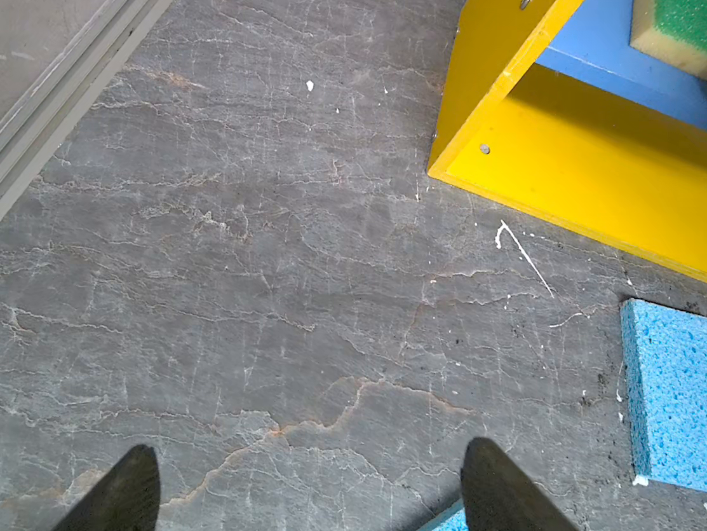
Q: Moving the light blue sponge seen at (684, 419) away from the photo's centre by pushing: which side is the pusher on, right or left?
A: Left.
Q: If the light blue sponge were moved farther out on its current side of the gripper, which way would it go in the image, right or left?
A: Right.
